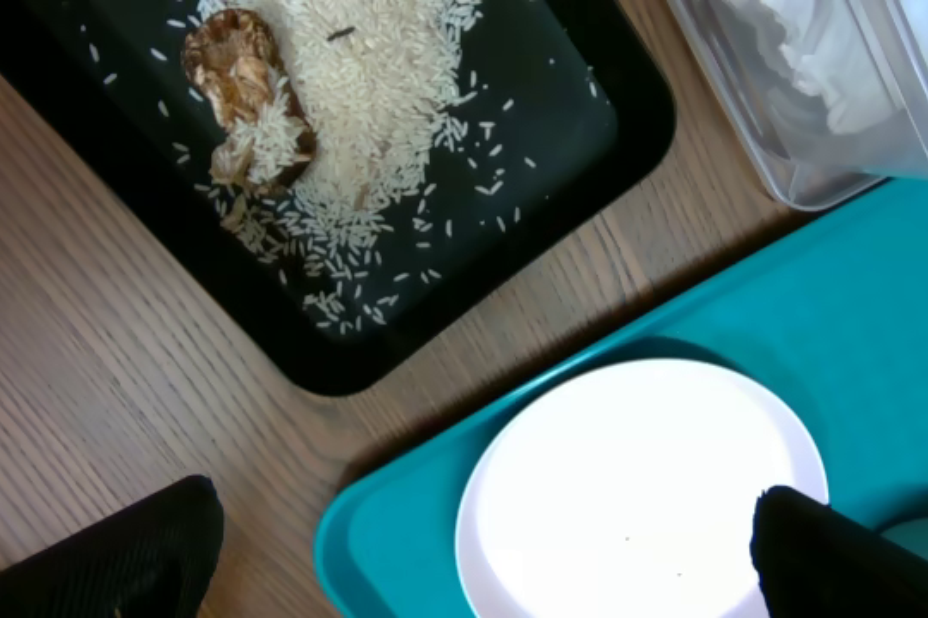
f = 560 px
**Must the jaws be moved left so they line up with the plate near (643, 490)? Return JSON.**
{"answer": false}

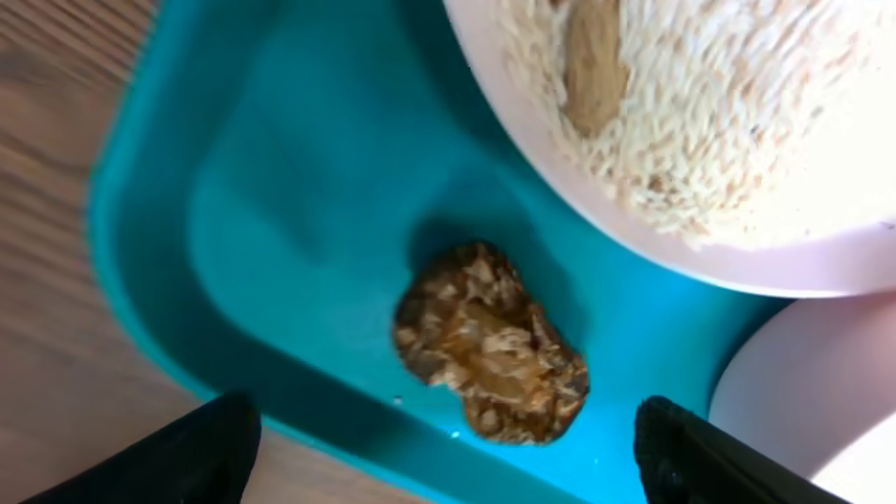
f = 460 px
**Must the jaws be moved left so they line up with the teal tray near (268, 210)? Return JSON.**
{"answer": true}

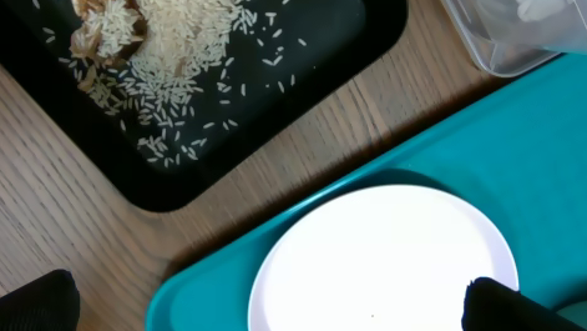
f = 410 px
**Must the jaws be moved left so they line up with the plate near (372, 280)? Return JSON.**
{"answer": false}

